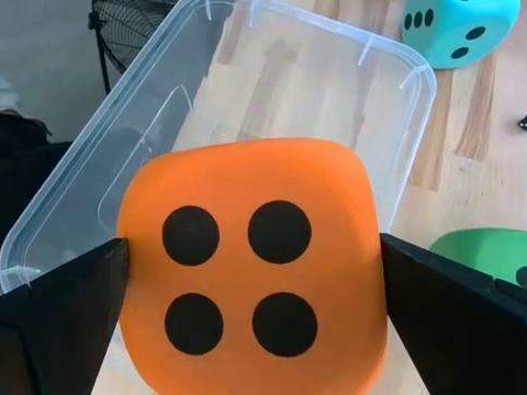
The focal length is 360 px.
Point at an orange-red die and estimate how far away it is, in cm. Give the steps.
Position in the image: (254, 318)
Endpoints: (129, 271), (381, 265)
Apparent span = sqrt((381 - 129)^2 + (271 - 265)^2) = 252 px
Real span: about 7.0 cm
Distance = focal length * real span / apparent span = 360 * 7.0 / 252 = 10.0 cm
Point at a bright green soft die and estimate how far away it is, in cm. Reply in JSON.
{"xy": [517, 256], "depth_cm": 25.4}
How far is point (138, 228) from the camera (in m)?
0.105
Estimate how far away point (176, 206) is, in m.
0.104
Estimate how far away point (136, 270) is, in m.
0.103
